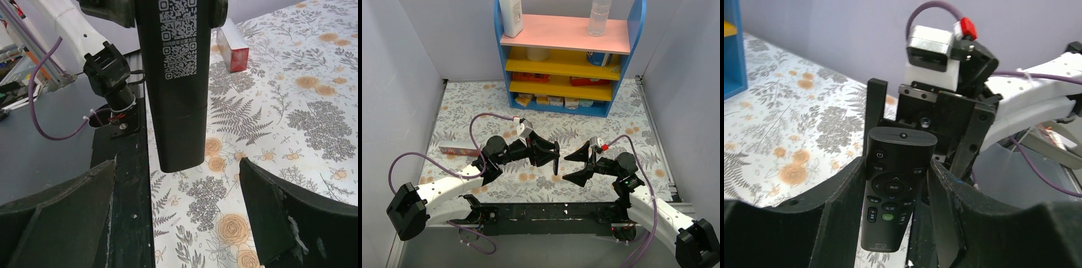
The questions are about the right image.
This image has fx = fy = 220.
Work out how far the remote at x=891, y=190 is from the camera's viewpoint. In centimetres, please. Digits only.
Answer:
14.0
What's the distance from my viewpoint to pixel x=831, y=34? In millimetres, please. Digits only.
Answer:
644
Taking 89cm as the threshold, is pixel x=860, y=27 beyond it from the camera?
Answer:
no
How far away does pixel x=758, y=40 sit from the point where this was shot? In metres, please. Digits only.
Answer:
0.632
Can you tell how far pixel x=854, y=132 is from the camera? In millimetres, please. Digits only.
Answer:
523
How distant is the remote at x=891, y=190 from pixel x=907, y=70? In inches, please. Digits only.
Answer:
5.6
